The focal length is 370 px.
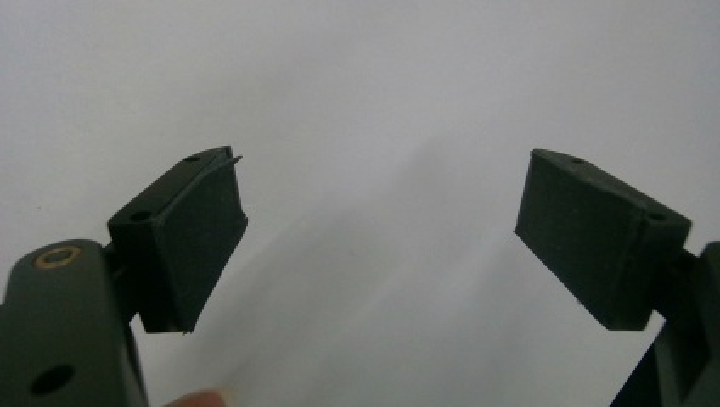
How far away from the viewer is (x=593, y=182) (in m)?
0.078

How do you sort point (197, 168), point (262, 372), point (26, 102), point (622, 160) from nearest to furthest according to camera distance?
1. point (197, 168)
2. point (262, 372)
3. point (26, 102)
4. point (622, 160)

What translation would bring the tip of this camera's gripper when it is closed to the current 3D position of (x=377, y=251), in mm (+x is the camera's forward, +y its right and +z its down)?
(29, 2, 22)

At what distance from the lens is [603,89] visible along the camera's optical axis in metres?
0.180

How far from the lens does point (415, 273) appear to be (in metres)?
0.135

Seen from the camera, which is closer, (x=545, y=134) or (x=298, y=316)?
(x=298, y=316)

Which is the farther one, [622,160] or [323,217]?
[622,160]

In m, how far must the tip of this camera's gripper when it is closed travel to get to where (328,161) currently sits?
0.044

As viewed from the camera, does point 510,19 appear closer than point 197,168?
No

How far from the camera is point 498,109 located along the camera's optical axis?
166mm

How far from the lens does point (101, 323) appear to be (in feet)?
0.177

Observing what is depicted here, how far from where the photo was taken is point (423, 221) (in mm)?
143

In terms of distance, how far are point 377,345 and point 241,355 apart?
45 millimetres

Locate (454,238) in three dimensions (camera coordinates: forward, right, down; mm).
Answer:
(142, 36, 13)

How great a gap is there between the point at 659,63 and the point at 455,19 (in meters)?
0.111

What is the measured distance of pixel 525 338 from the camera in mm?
133

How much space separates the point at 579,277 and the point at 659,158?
130 millimetres

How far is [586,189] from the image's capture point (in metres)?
0.080

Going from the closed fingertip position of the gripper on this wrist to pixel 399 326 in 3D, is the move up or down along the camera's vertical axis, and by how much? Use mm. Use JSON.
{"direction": "down", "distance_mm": 47}

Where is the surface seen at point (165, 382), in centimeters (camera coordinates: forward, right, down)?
(11.3, -6.0, 5.5)

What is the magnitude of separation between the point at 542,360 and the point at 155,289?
12.7 centimetres

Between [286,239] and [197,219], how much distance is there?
0.053 meters

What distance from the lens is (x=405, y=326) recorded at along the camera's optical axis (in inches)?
5.06

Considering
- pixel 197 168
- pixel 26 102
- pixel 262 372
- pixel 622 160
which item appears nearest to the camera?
pixel 197 168

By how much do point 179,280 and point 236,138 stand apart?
0.268 ft

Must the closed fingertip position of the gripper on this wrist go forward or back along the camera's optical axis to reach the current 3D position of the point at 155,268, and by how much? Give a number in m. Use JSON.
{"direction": "back", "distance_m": 0.037}

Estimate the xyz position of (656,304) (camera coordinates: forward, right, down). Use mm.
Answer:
(72, 58, 20)
